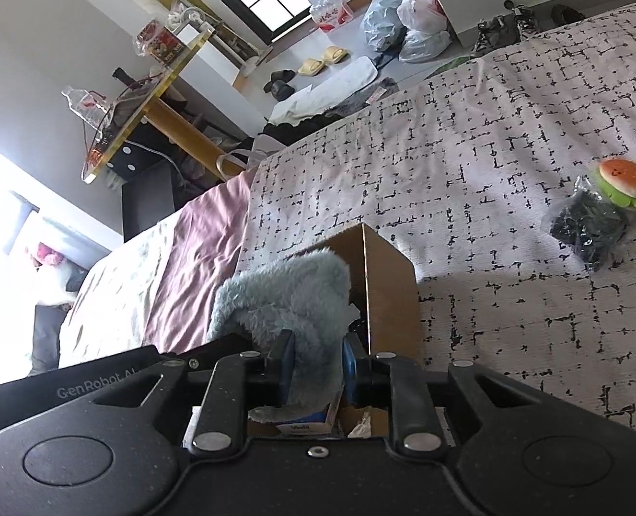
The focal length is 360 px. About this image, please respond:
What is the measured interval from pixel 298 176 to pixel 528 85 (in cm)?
37.7

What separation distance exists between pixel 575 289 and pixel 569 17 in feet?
4.094

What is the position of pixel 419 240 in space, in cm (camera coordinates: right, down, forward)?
(10.5, -1.8, 35.9)

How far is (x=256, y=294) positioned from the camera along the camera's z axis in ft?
0.546

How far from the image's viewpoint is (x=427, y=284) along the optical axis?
328 millimetres

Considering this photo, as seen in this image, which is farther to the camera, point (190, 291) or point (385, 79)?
point (385, 79)

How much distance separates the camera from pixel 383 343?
0.743ft

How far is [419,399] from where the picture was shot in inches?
2.85

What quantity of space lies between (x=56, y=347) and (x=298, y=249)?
97.81 inches

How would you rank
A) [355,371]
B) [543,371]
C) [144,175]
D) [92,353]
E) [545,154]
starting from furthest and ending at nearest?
[144,175] > [92,353] > [545,154] > [543,371] > [355,371]

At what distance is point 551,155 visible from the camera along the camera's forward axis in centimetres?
29.8

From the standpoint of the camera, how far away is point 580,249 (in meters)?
0.225

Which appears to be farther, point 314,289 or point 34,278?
point 34,278

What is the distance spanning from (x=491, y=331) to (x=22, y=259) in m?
2.805

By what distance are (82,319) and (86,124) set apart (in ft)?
3.215

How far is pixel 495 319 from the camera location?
10.42 inches

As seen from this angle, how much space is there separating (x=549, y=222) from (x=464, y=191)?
0.113 m

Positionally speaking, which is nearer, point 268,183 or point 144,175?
point 268,183

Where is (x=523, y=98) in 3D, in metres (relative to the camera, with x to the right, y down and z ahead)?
(0.246, -0.190, 0.346)

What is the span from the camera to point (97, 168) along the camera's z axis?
74.0cm

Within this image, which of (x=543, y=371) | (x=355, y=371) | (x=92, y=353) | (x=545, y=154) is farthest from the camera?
(x=92, y=353)

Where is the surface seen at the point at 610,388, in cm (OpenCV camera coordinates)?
(20.5, 9.3, 17.5)

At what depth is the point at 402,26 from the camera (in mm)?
1286
